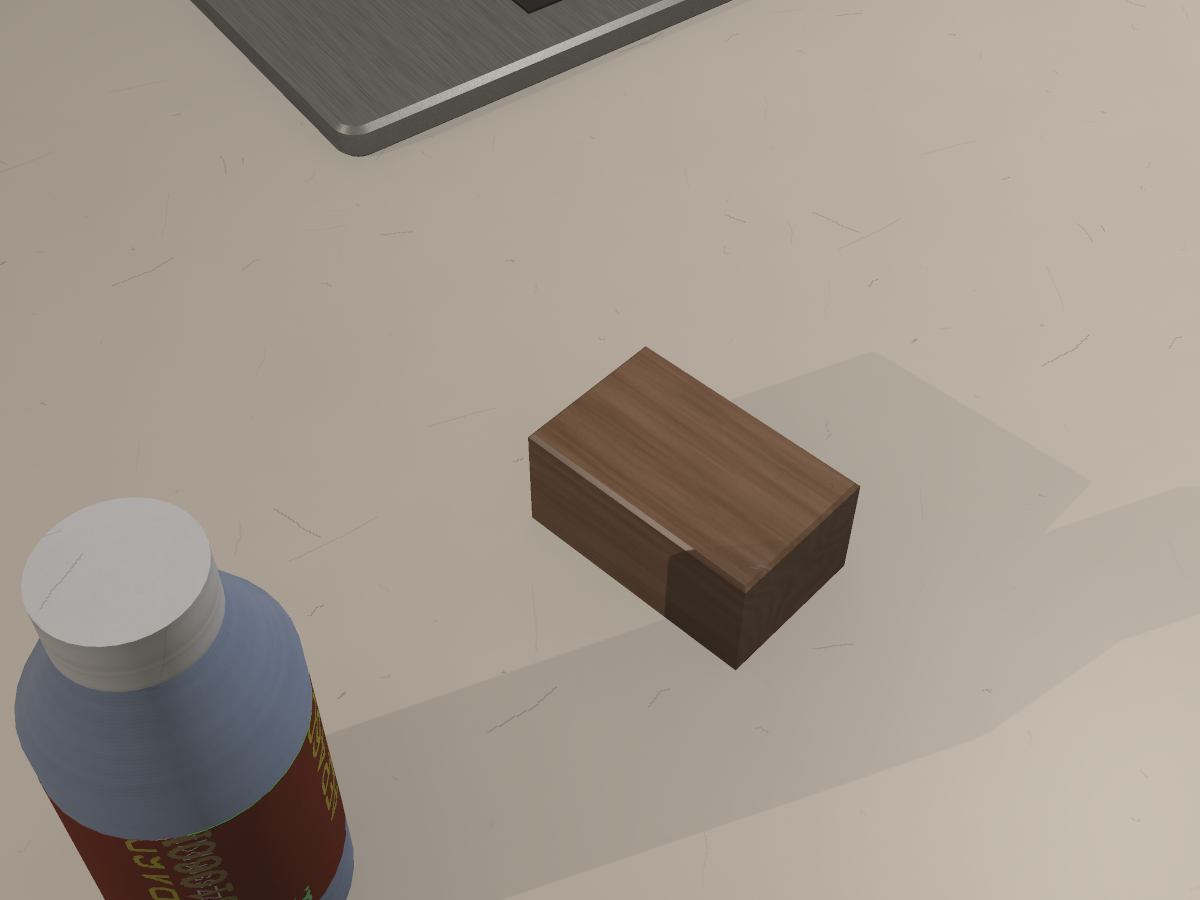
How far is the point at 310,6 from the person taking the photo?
1.723 feet

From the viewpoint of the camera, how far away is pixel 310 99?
492mm

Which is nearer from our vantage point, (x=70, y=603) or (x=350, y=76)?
(x=70, y=603)

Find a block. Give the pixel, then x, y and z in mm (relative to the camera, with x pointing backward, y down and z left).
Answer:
(691, 504), at (-355, 13, -21)

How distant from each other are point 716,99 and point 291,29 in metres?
0.14

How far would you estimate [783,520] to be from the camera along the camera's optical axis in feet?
1.15

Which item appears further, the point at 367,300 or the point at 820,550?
the point at 367,300

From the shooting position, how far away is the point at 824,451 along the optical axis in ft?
1.34

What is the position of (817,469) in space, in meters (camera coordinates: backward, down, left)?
(-0.362, 0.005, -0.051)

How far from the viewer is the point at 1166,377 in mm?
427

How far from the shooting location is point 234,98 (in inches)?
20.11

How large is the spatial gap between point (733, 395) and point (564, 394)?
4.6 cm

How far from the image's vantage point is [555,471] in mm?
370

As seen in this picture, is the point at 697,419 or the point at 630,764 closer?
the point at 630,764

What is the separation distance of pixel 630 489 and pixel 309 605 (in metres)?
0.09

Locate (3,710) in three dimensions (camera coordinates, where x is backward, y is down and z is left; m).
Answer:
(-0.356, 0.060, 0.138)

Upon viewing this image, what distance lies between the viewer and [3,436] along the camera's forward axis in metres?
0.41

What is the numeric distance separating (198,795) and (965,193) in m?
0.32
